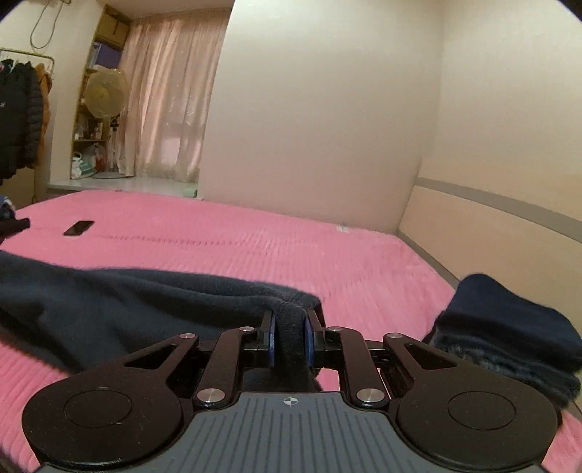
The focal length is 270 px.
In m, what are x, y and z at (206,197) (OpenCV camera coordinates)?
(-0.459, -0.284, 1.430)

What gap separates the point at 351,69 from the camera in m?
1.134

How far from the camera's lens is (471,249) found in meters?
0.832

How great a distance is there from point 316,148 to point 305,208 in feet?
1.022

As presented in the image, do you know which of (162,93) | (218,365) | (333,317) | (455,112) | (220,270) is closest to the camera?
(218,365)

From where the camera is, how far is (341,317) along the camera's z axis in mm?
566

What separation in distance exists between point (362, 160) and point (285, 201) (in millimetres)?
446

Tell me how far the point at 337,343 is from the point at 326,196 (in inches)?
51.43

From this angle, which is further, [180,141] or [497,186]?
[180,141]

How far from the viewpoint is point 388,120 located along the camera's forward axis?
1190 millimetres

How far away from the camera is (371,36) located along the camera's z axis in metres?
1.052

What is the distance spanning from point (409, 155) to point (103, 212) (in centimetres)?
151.5

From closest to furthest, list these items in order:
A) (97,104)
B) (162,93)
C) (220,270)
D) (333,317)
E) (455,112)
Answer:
(333,317) < (220,270) < (455,112) < (97,104) < (162,93)

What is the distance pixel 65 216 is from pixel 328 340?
4.440 ft

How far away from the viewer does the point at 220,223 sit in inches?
43.59

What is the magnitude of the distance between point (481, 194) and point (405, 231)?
1.758 ft

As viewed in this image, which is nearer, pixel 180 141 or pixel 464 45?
pixel 464 45

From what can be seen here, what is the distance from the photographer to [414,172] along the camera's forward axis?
1256mm

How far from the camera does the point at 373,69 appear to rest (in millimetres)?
1115

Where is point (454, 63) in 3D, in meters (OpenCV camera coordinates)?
(0.833, -0.948, 0.958)

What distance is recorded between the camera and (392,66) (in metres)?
1.091

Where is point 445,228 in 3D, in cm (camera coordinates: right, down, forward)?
(65.3, -9.0, 102.1)

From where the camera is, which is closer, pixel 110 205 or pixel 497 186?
pixel 497 186
